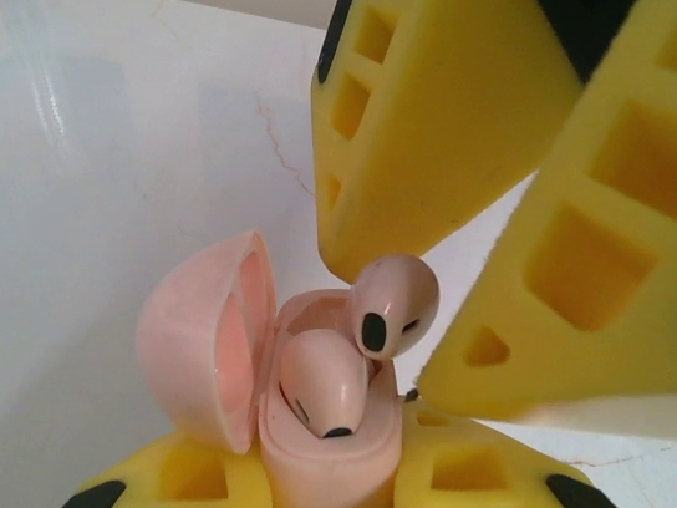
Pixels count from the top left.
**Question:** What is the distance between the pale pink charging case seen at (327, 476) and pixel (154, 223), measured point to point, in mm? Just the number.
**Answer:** 234

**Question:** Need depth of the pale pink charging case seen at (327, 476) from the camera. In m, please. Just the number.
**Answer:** 0.060

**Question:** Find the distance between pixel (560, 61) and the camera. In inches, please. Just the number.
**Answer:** 3.4

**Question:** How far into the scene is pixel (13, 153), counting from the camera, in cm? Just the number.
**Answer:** 29.4

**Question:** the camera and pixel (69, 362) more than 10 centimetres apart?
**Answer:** yes

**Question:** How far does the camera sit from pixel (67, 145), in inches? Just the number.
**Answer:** 12.2

